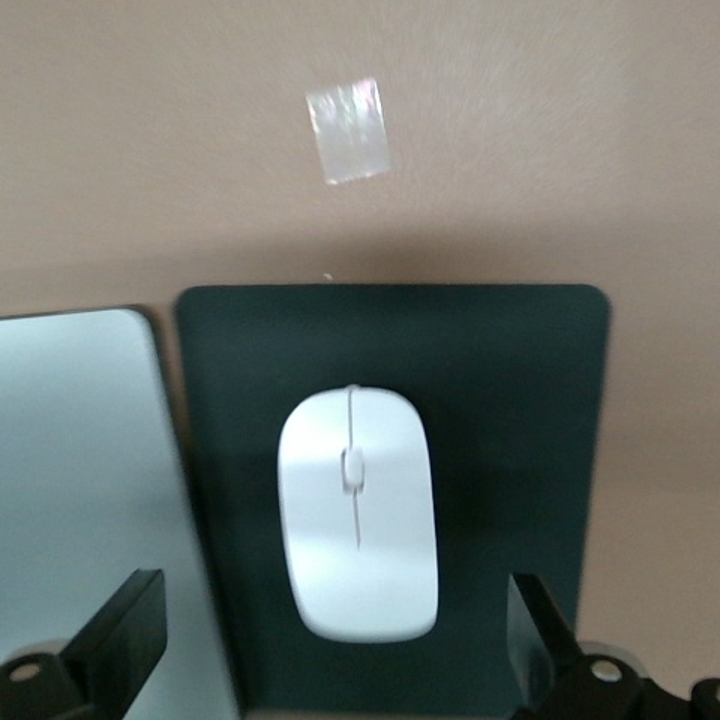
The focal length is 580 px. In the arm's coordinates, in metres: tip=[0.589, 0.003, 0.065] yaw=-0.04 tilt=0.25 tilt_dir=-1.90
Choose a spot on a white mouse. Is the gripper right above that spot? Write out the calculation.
White mouse: at (351, 456)
Where the gripper would land: (359, 479)
Offset right in the picture ≈ -0.002 m
Offset up in the picture ≈ 0.010 m
Picture right, in the arm's axes = (cos(yaw), sin(yaw)) = (cos(-0.04), sin(-0.04)) = (0.999, -0.040)
Picture up, in the arm's axes = (-sin(yaw), cos(yaw)) = (0.040, 0.999)
Move = offset right × picture right + offset up × picture up = -0.002 × (0.999, -0.040) + 0.010 × (0.040, 0.999) = (-0.002, 0.010) m
Goal = tip + move = (0.589, 0.003) + (-0.002, 0.010) = (0.587, 0.013) m
Length of the move = √((-0.002)² + 0.010²) = 0.010 m
Lined up (within 0.02 m)? 0.010 < 0.02, so yes
